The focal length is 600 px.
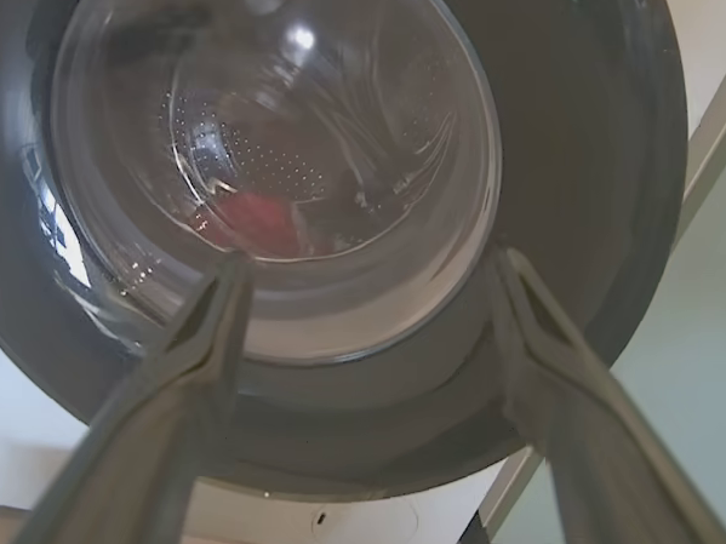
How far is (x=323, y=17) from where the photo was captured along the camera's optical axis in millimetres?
383

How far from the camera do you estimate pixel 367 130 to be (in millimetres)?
435

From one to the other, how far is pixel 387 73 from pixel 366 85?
18 millimetres

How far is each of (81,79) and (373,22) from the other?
0.676ft

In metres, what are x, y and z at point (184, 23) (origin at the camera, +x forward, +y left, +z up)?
(0.392, 0.121, 0.168)

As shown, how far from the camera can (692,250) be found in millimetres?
491

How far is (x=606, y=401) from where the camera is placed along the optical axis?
7.6 centimetres

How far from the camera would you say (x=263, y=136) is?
0.443 m

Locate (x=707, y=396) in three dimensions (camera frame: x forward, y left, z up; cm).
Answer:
(59.4, -34.0, -12.4)

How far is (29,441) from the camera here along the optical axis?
1.922 feet

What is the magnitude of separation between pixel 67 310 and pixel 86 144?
0.128 m

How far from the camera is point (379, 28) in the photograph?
0.382 metres

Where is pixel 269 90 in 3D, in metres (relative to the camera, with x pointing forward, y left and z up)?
(0.422, 0.068, 0.131)

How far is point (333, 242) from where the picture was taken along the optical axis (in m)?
0.484

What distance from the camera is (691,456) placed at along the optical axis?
2.123ft

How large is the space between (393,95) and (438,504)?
44.3 centimetres
